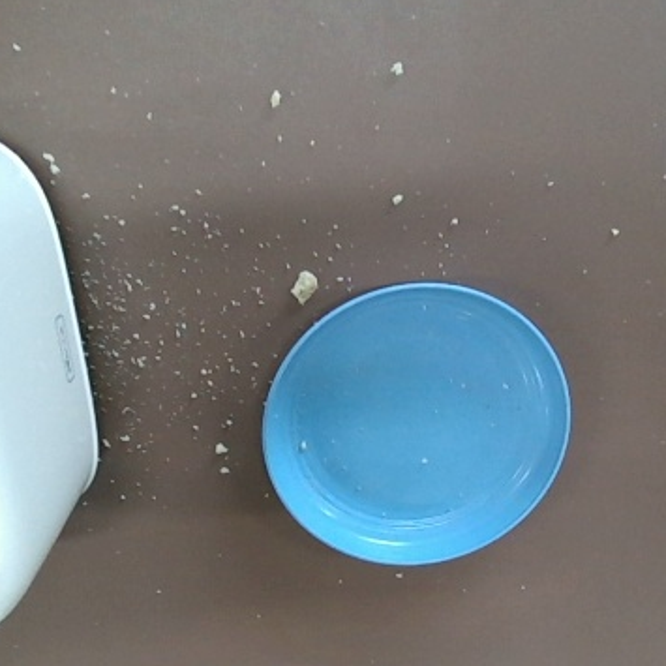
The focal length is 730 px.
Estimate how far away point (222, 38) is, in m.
0.382
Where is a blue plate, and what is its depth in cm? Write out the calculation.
Pixel: (419, 413)
Edges: (265, 423), (569, 423)
Span in pixels = 569 - 265 = 304 px
Actual span ≈ 19.5 cm
Depth = focal length × actual span / span in pixels = 730 × 19.5 / 304 = 46.8 cm
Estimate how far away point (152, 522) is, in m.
0.502
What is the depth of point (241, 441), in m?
0.482
